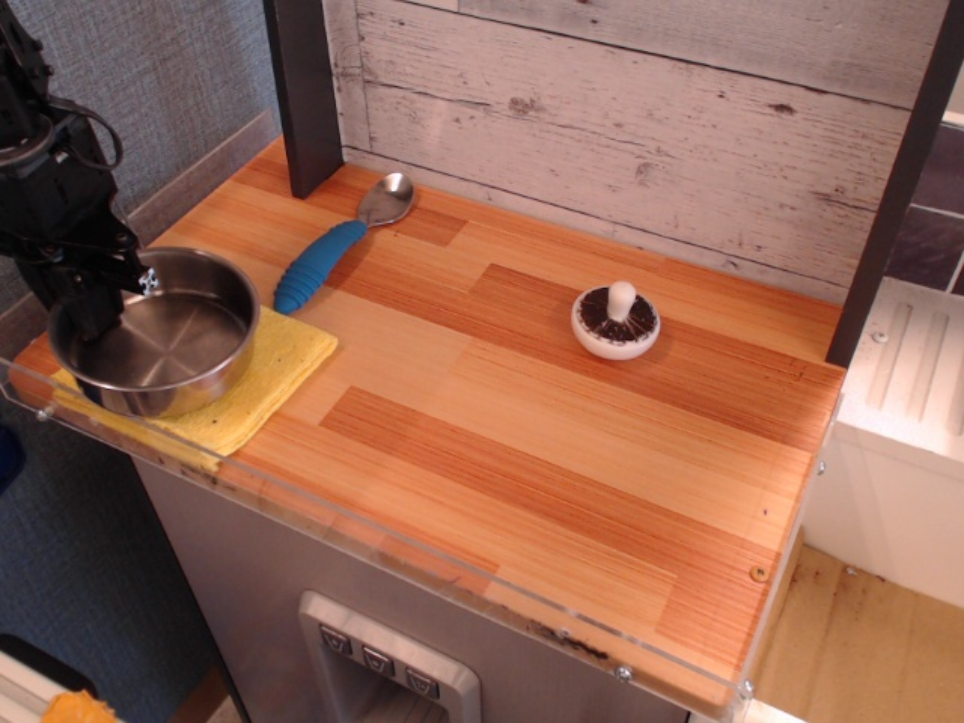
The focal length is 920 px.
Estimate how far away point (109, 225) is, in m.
0.424
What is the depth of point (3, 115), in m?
0.378
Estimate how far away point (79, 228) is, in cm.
42.3
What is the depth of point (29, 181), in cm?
39.6
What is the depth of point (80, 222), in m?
0.426
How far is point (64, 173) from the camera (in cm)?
41.3
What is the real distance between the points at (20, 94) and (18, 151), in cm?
2.4
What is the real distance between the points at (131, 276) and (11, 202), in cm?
5.9
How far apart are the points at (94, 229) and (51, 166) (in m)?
0.033
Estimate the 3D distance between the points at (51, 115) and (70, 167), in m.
0.024
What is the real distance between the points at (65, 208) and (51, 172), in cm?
1.9
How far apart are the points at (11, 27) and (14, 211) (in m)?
0.085
